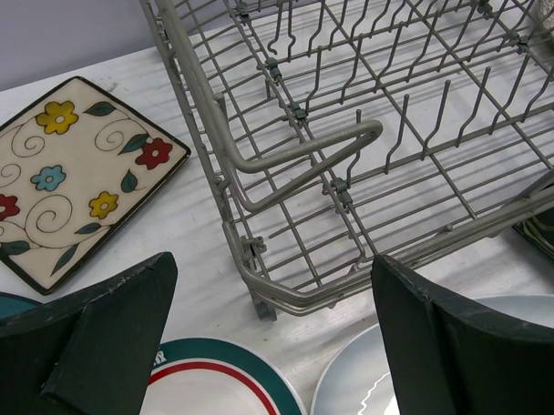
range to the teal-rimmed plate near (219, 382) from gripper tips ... 20.9 centimetres
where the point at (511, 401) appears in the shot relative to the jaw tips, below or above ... below
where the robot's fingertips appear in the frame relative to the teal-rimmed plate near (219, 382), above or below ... above
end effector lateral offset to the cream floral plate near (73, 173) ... left 23.6 centimetres
